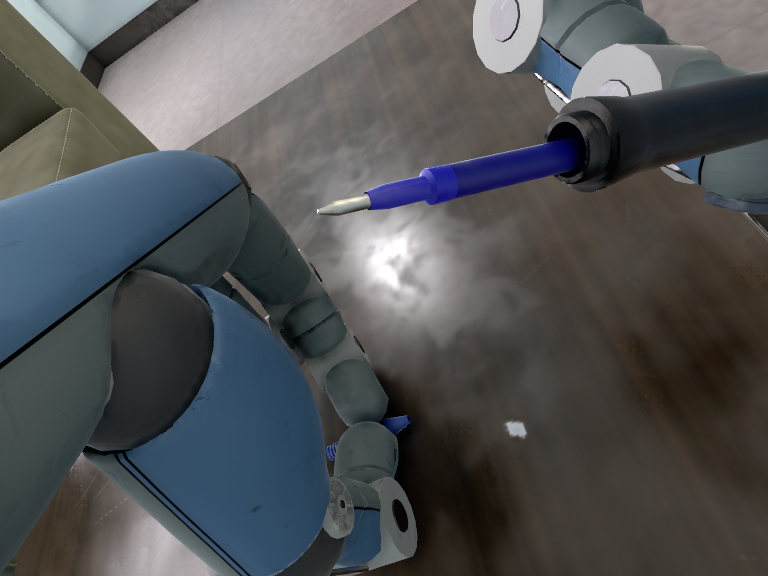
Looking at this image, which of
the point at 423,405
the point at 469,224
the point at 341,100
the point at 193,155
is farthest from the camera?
the point at 341,100

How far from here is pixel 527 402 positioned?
0.231m

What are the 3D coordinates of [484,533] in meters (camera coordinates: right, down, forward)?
(0.039, 0.094, 0.211)

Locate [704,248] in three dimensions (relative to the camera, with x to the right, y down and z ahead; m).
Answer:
(0.134, -0.017, 0.230)

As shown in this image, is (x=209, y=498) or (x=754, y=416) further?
(x=754, y=416)

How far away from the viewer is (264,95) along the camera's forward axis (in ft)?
5.003

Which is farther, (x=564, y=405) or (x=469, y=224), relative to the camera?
(x=469, y=224)

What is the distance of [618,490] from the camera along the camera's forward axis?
197 mm

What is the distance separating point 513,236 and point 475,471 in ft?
0.394

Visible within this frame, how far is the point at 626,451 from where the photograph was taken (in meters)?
0.203

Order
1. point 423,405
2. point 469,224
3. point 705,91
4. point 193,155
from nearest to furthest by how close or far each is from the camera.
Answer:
point 705,91, point 193,155, point 423,405, point 469,224

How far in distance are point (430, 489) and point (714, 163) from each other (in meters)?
0.171

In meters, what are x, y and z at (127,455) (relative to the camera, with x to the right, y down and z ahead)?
(-0.051, 0.034, 0.110)

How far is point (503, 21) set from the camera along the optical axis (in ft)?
0.470

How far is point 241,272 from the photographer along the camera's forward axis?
0.717ft

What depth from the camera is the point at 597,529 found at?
19.4cm

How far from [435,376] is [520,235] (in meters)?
0.085

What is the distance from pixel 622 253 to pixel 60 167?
879 millimetres

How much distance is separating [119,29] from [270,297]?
2.664 metres

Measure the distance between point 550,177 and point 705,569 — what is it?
0.623 ft

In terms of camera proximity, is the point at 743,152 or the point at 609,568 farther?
the point at 609,568

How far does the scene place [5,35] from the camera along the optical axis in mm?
944

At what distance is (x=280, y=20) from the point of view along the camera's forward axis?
1.772 metres
